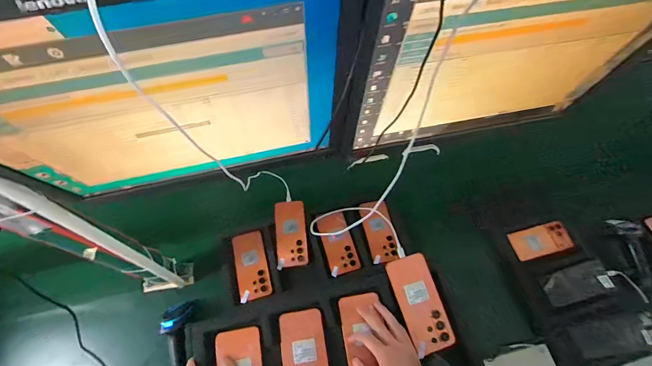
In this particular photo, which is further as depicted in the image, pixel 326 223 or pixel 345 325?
pixel 326 223

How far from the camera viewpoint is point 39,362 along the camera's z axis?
1025 mm

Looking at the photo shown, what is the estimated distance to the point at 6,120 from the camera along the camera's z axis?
0.873ft

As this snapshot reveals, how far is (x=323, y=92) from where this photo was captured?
32.7 cm

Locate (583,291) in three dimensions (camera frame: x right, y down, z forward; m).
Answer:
(0.581, 0.246, 0.717)

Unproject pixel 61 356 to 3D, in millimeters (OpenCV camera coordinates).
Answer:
(-898, 590, 1079)

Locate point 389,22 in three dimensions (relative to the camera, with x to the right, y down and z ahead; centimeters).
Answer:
(5.3, -13.5, 26.6)

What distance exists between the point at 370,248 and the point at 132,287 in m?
0.605

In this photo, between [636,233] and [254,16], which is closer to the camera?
[254,16]

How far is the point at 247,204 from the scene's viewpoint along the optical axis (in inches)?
33.63

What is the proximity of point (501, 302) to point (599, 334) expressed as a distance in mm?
191

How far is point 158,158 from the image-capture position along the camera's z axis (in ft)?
1.460

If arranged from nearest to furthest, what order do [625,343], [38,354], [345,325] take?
[345,325] → [625,343] → [38,354]

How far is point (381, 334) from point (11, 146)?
0.538m

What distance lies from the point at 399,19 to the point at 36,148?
0.367 m

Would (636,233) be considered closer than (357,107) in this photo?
No

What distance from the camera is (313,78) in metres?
0.303

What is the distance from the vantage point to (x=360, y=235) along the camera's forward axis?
2.747 ft

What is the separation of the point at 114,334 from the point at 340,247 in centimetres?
55.5

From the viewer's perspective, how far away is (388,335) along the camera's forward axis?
52.8cm

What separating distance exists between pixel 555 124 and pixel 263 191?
722 millimetres

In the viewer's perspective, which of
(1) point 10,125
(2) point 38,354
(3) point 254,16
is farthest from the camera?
(2) point 38,354

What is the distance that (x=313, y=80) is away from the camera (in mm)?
307
